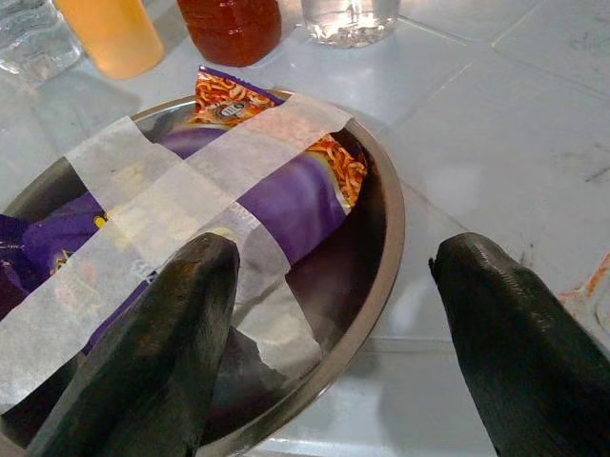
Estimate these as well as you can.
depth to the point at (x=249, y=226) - 0.13 meters.
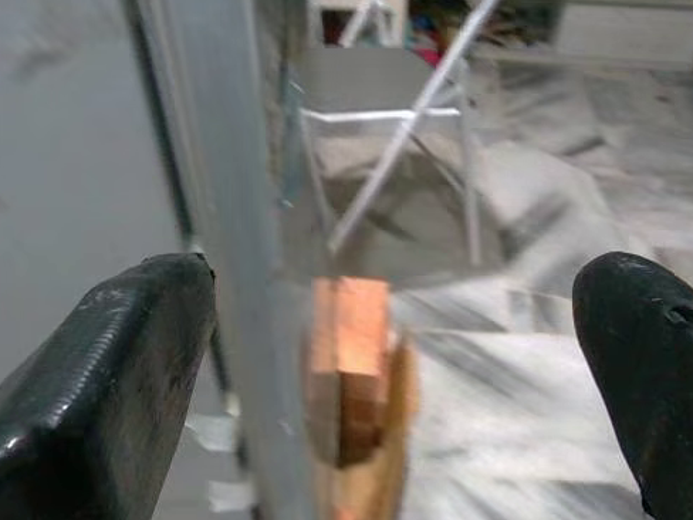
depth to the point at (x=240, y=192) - 0.26 meters.
